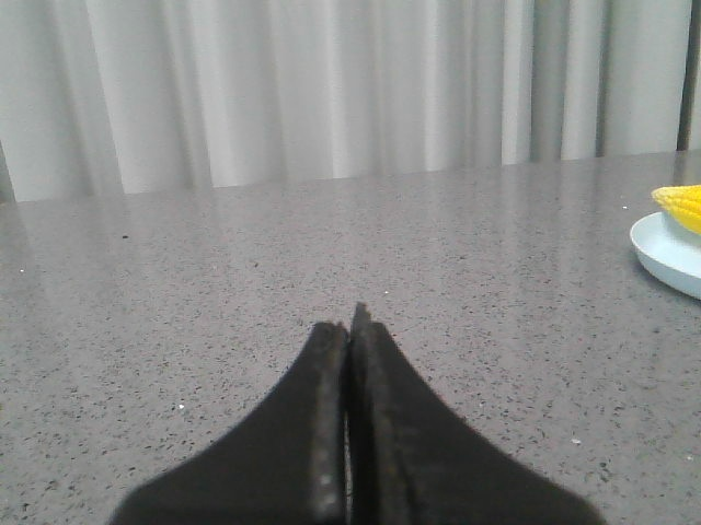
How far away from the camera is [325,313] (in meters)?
0.369

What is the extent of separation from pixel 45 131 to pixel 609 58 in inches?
30.73

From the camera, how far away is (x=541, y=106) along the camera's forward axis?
0.759 meters

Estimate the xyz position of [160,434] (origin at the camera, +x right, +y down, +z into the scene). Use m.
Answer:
(-0.092, 0.095, 0.262)

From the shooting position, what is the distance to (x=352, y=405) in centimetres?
10.6

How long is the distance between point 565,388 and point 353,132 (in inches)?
21.04

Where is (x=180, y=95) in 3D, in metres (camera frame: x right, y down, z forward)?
(-0.233, -0.194, 0.736)

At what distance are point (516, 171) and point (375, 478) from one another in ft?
2.257

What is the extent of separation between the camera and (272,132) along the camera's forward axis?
0.756 metres

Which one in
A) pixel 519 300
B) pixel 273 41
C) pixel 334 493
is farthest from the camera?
pixel 273 41

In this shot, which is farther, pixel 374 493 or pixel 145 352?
pixel 145 352

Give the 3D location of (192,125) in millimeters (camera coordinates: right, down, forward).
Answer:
(-220, -157, 746)

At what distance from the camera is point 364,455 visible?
88 millimetres

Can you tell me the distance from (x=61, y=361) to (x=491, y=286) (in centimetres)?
28.9

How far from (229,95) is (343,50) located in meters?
0.163

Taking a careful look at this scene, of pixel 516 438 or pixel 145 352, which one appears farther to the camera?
pixel 145 352

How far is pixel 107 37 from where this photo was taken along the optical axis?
693 millimetres

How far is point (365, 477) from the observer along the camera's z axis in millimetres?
85

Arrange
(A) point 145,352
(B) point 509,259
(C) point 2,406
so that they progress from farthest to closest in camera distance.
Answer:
(B) point 509,259, (A) point 145,352, (C) point 2,406

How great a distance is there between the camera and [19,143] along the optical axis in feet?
2.435

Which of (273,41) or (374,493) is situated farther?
(273,41)

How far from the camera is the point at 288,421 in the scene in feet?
0.252

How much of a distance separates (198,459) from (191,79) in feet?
2.389
